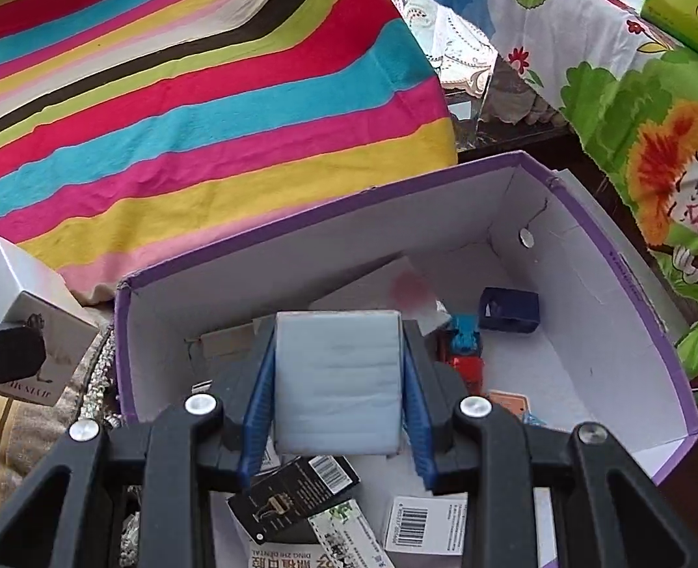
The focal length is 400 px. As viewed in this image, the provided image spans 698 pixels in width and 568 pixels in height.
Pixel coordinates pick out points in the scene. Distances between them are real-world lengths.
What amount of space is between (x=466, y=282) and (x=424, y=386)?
26.2 centimetres

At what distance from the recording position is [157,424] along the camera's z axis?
0.073 meters

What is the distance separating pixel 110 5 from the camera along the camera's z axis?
0.439 meters

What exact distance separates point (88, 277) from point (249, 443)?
22.0 cm

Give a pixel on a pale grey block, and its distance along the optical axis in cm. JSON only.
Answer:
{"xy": [338, 383], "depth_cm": 10.3}

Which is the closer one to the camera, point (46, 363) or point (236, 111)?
point (46, 363)

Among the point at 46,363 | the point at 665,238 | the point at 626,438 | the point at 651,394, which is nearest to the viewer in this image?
the point at 46,363

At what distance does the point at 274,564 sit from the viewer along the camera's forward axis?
22.6 cm

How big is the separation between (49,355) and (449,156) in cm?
27.0

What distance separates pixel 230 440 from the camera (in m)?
0.076

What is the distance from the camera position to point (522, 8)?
323mm

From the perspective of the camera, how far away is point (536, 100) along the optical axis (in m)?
0.926

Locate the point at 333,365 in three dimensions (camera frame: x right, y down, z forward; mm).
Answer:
(-4, 21, 104)

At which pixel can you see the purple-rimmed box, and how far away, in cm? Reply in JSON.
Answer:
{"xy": [628, 269], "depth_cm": 21.0}

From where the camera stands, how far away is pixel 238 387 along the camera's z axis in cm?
8.9

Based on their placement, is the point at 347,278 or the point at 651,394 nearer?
the point at 651,394

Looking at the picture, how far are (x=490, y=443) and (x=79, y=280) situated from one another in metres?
0.265

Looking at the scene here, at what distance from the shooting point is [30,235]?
0.253 meters

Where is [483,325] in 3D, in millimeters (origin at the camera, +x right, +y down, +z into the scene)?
(109, 36, 313)
